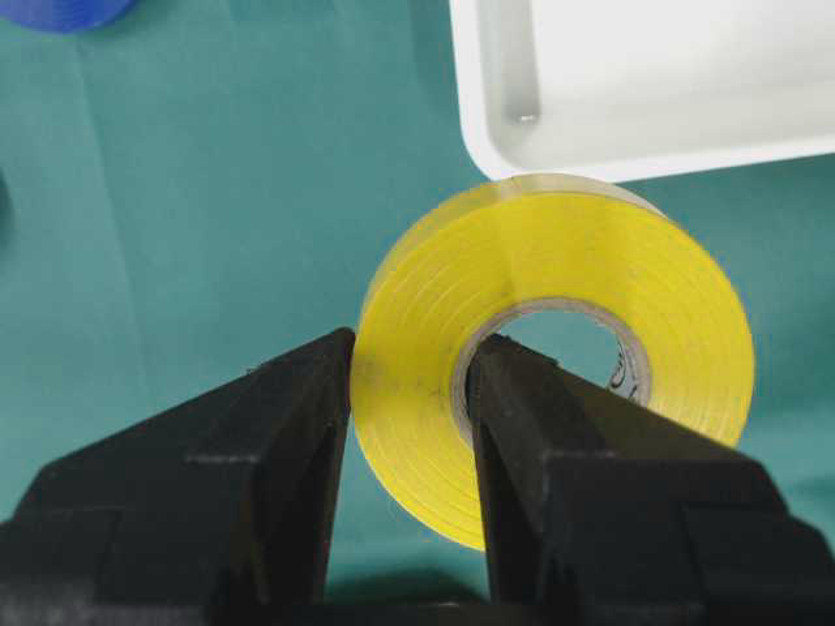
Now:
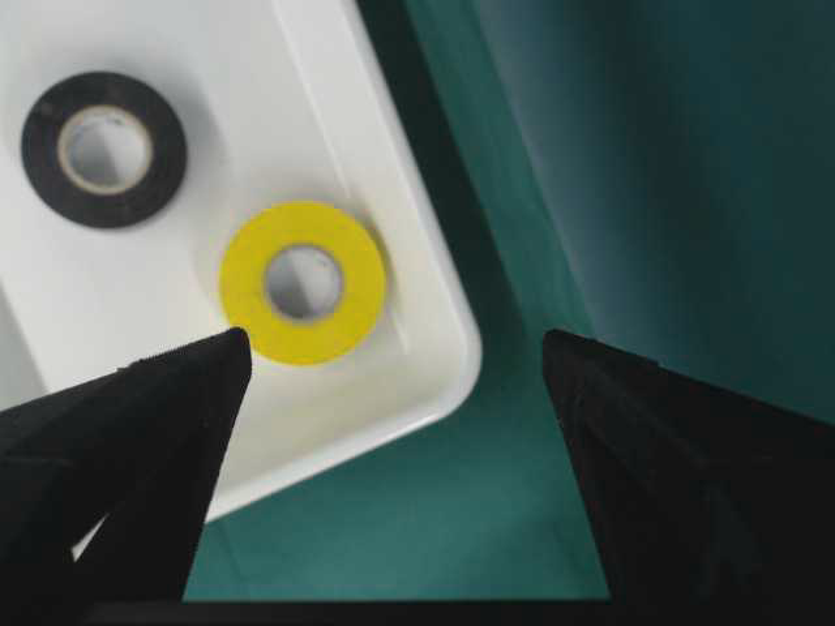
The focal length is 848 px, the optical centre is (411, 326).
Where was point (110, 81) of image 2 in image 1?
out of view
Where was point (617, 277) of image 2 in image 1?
out of view
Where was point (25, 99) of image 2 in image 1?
out of view
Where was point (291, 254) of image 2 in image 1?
out of view
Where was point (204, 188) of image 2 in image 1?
out of view
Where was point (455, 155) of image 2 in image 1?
out of view
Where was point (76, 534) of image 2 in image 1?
on the gripper
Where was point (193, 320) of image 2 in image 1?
out of view
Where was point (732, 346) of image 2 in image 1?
out of view
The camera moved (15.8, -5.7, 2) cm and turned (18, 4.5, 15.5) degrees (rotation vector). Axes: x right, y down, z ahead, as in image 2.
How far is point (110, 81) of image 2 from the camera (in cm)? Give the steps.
Match in image 1: out of view, so can't triangulate
Estimated depth ≈ 35.3 cm
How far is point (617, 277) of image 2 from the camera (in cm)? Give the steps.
Match in image 1: out of view, so can't triangulate
Estimated depth ≈ 42.8 cm
